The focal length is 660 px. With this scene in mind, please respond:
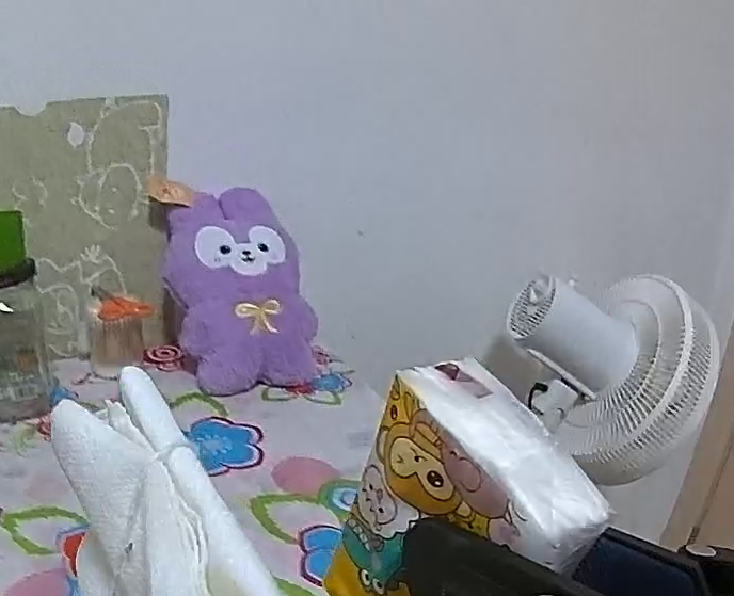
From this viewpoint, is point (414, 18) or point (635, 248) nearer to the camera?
point (414, 18)

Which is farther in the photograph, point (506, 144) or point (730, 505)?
point (730, 505)

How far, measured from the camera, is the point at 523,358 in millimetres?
996

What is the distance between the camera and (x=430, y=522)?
4.90 inches

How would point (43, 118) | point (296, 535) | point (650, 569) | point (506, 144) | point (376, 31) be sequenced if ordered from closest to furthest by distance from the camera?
point (650, 569) < point (296, 535) < point (43, 118) < point (376, 31) < point (506, 144)

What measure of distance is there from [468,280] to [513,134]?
0.215 meters

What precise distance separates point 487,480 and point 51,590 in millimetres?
332

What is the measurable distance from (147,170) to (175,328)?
0.186 m

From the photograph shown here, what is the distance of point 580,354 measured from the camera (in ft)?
2.575

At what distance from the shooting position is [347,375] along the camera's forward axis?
68.1cm

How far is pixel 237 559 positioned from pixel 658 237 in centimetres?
111.8

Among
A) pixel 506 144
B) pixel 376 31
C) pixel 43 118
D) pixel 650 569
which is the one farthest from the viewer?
pixel 506 144

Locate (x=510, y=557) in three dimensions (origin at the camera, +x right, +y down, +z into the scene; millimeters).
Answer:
(27, 43, 107)

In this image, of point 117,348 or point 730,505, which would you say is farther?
point 730,505

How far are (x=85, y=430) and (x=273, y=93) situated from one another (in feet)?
2.114

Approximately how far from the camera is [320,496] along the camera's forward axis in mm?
467

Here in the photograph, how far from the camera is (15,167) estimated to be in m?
0.600

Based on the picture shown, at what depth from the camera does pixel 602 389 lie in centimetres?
81.0

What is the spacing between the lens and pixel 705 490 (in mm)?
1224

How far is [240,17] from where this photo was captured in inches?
26.30

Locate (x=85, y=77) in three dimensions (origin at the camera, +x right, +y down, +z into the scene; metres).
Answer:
(-0.267, -0.243, 0.611)

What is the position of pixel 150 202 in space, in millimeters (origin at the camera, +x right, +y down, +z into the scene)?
(-224, -110, 679)

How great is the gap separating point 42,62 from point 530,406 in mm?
684
